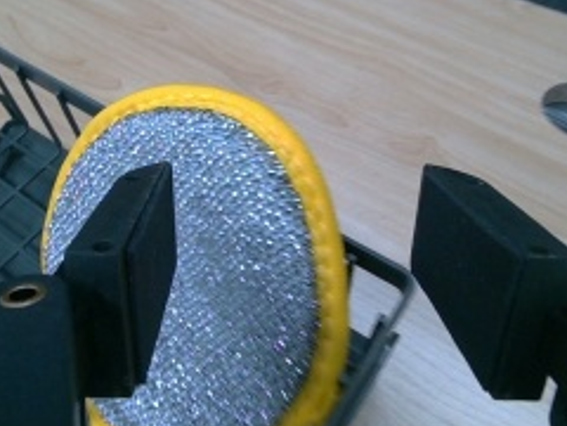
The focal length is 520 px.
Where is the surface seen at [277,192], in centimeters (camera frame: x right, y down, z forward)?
(-0.2, -0.5, 13.6)

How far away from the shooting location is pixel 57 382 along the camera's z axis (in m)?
0.053

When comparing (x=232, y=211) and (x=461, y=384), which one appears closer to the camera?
(x=232, y=211)

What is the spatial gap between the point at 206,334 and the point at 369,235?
15.2 centimetres

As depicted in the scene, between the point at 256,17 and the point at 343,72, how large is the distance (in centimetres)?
8.7

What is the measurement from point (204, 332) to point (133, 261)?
73 mm

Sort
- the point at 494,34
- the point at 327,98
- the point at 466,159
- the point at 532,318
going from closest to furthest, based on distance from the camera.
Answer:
the point at 532,318 < the point at 466,159 < the point at 327,98 < the point at 494,34

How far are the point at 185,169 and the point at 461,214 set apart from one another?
7.9 centimetres

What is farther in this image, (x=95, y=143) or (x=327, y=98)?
(x=327, y=98)

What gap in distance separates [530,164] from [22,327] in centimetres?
29.8

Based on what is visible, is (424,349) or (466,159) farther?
(466,159)

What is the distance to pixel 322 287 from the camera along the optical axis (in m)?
0.133

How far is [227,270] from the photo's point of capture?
0.140 meters

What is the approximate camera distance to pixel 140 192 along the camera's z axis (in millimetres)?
90

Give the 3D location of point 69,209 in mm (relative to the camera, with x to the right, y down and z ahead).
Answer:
(-69, -1, 162)

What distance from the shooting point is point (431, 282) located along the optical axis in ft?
0.329

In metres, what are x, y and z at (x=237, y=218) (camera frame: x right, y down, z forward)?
(-0.013, 0.001, 0.139)

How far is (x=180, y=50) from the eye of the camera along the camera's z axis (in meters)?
0.360

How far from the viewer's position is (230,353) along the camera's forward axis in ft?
0.456

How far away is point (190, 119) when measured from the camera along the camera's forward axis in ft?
0.470

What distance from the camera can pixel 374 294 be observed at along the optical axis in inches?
10.16

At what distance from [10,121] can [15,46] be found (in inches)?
5.38

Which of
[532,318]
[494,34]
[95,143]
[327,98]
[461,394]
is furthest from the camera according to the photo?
[494,34]
